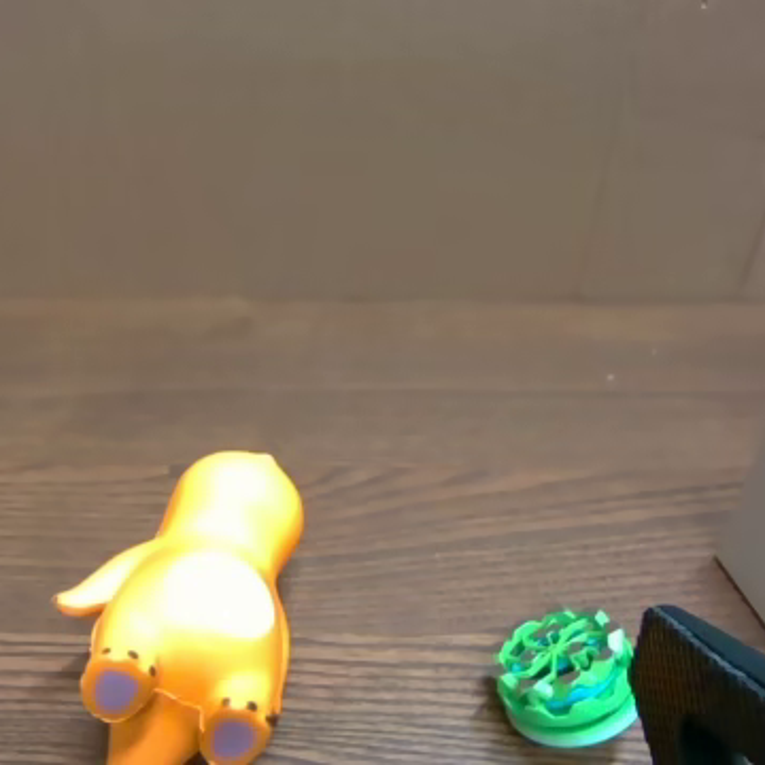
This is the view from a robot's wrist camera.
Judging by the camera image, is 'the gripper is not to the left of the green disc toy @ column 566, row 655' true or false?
false
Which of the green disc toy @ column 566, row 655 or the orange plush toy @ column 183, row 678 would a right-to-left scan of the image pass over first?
the green disc toy
